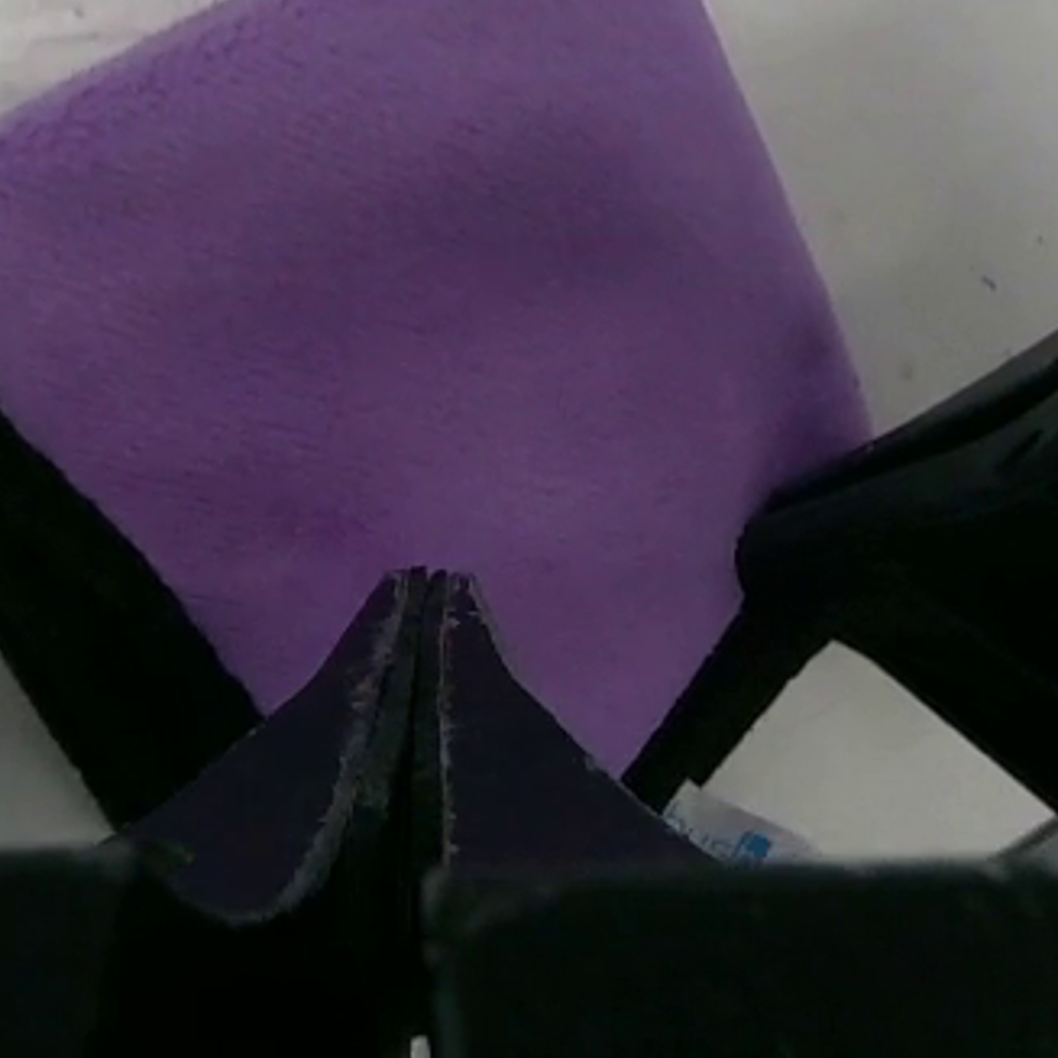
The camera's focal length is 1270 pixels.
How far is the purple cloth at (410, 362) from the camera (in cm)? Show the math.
Actual span ≈ 13.5 cm
Endpoints: (227, 1), (617, 768)
Span in pixels = √((617 - 227)² + (768 - 1)²) = 860 px
Depth = focal length × actual span / span in pixels = 1270 × 13.5 / 860 = 19.9 cm
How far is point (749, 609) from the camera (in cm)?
22.2
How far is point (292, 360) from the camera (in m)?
0.179
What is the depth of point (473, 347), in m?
0.194
